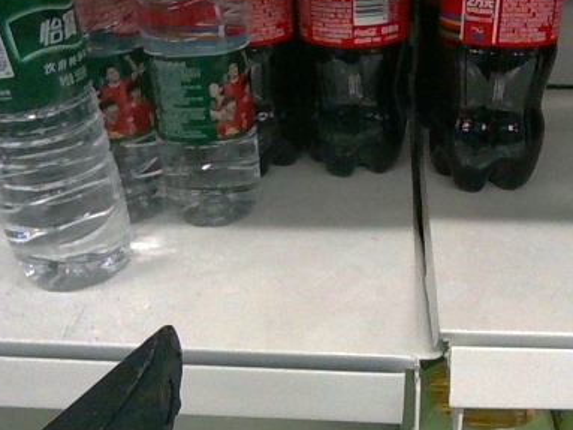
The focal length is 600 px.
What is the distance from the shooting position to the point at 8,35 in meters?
0.282

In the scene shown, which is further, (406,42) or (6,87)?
(406,42)

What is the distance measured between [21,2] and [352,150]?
0.238 metres

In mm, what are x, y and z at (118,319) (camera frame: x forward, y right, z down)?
(338, -89, 56)

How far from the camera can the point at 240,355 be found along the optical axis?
0.312m

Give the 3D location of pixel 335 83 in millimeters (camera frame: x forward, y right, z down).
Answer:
(417, 35, -92)

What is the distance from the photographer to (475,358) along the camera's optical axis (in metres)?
0.283

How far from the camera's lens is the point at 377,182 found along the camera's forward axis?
44.7 cm

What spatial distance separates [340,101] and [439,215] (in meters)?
0.109

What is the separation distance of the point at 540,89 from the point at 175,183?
250 millimetres

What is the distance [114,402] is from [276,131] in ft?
1.250

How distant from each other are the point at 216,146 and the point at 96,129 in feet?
0.243

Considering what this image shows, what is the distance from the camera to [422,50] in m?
0.448

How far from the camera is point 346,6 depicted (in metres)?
0.382

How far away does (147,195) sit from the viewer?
0.415m

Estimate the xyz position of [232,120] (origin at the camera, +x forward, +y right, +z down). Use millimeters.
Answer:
(375, -32, -58)

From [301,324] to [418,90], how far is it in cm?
24.8

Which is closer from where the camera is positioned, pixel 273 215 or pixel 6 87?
pixel 6 87

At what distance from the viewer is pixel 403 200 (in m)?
0.425

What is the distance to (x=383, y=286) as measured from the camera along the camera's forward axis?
1.130 feet
